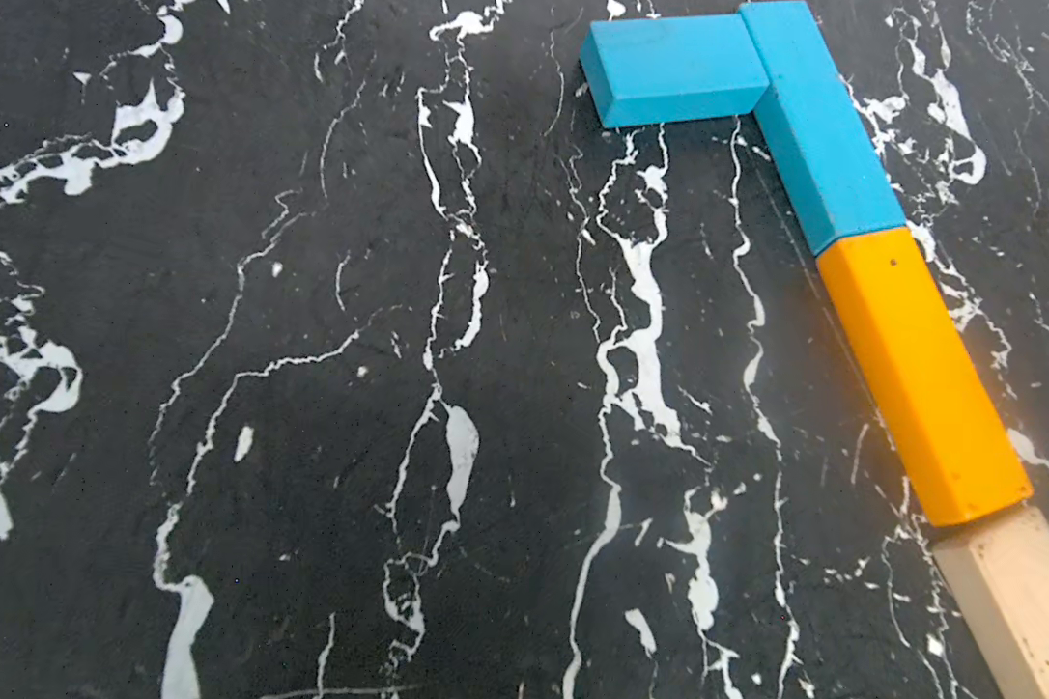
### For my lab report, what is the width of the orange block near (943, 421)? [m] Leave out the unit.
0.030

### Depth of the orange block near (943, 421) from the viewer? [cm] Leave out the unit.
19.1

